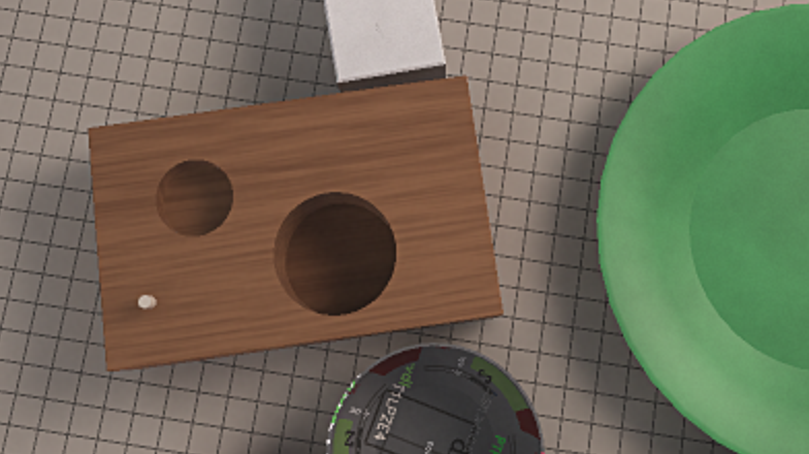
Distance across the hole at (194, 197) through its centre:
3.1cm
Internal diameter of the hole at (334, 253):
4.9cm
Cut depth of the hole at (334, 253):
3.5cm
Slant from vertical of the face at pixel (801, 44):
63 deg
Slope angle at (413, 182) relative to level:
0 deg
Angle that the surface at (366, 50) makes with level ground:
0 deg
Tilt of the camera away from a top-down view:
7 deg
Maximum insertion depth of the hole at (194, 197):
1.3cm
